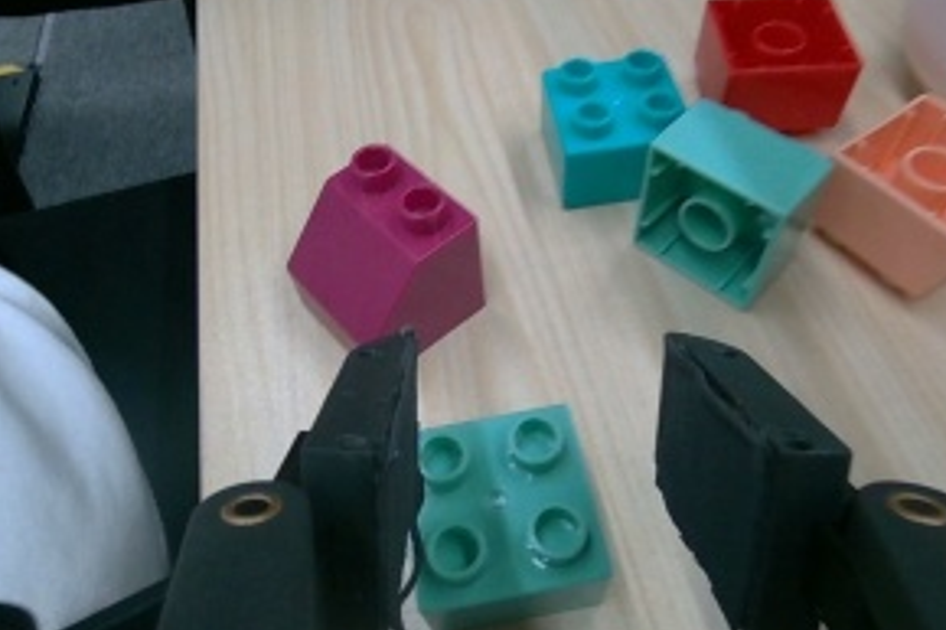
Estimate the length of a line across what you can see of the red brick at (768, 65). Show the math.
Physical span ≈ 3.7 cm
Edge pixels: (700, 69), (859, 60)
Span in the image = √((859 − 700)² + (69 − 60)²) = 159 px
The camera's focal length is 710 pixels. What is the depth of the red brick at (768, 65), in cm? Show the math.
Distance = focal length × physical span / span in the image = 710 × 3.7 / 159 = 16.5 cm
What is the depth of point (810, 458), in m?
0.069
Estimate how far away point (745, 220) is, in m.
0.147
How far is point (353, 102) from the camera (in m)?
0.206
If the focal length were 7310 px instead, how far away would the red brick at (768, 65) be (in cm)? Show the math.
Distance = focal length × physical span / span in the image = 7310 × 3.7 / 159 = 170.1 cm
